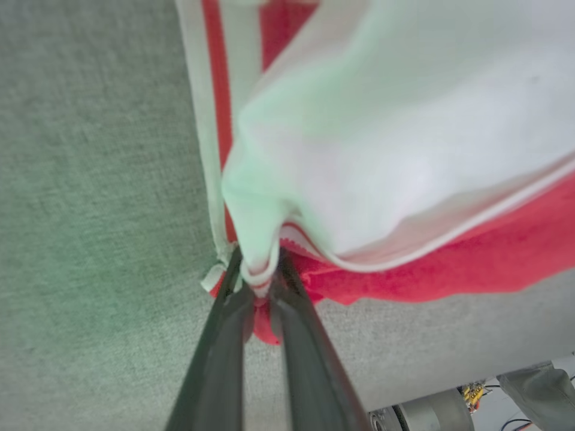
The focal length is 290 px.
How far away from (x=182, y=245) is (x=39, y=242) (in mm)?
44

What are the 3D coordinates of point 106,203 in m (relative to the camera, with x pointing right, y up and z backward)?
(-0.055, 0.004, -0.086)

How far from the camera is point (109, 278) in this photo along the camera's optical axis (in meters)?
0.097

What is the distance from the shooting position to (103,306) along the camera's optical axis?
0.334 ft

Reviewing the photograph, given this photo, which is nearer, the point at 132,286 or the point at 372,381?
the point at 132,286

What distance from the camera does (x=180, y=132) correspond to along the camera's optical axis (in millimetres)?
80

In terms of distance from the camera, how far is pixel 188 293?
108mm

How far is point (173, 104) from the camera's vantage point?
7.7cm

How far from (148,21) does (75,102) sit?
0.096ft

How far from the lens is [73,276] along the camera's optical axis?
3.68 inches

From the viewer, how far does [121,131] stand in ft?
0.257

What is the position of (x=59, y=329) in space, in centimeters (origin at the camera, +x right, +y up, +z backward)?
(-8.5, -4.3, -10.2)

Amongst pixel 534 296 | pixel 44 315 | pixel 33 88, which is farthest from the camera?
pixel 534 296

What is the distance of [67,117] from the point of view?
7.3 cm

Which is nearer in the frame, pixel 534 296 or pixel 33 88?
pixel 33 88

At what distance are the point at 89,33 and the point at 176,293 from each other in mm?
85

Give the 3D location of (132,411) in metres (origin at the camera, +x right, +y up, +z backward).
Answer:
(-0.073, -0.093, -0.133)

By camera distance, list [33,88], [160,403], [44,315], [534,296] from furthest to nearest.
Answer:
1. [534,296]
2. [160,403]
3. [44,315]
4. [33,88]

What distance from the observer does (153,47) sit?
0.072 meters

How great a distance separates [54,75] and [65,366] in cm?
11.1

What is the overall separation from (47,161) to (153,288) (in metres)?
0.053

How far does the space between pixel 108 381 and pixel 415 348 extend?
0.161 m

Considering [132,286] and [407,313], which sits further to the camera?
[407,313]
